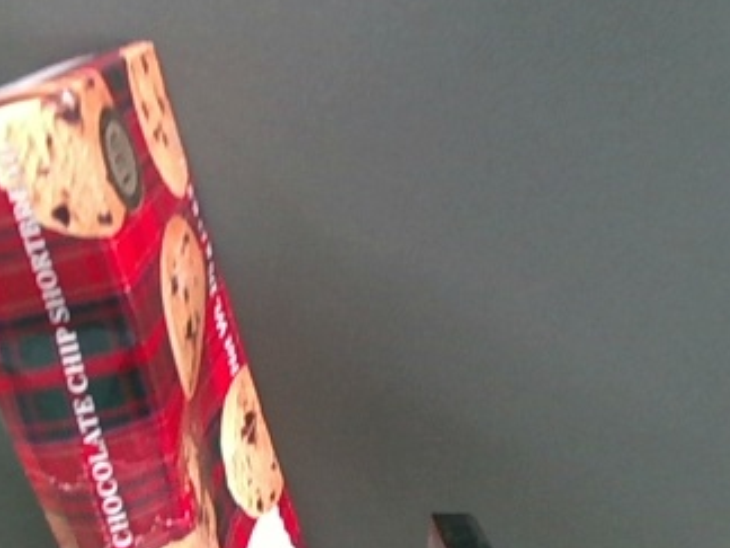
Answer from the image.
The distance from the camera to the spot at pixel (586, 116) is 26 centimetres.
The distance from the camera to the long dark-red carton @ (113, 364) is 18 centimetres.
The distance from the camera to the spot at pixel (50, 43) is 24 centimetres.
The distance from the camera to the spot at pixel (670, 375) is 29 centimetres.
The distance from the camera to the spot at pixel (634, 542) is 31 centimetres.
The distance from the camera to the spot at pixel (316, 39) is 25 centimetres.
